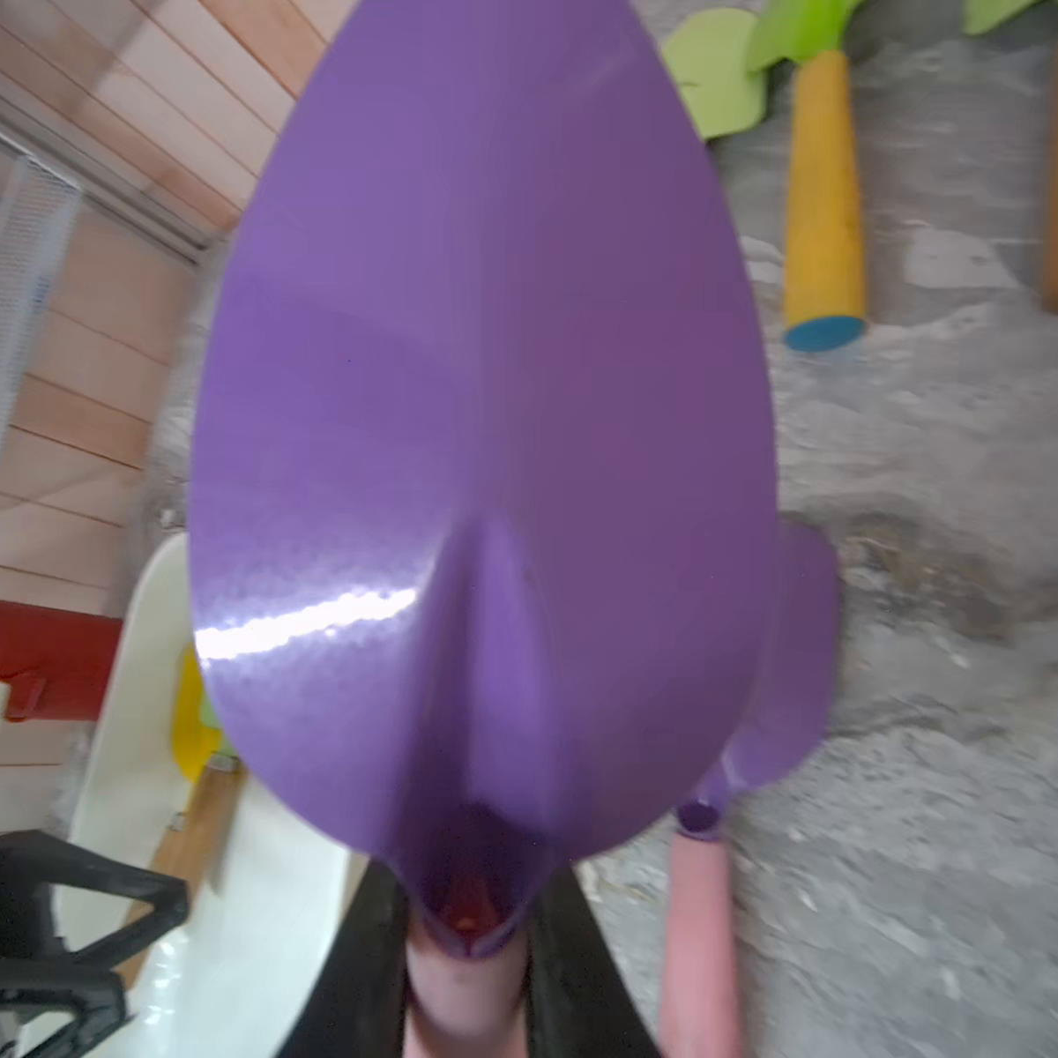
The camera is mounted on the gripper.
Which edge should a side-to-side scan start from, left or right, if the purple trowel at pixel <486, 553> is meant to come ahead of the yellow handle at pixel <821, 233>?
=> left
Which side edge of the frame is the yellow handle at pixel <821, 233> farthest from: left or right?
=> left
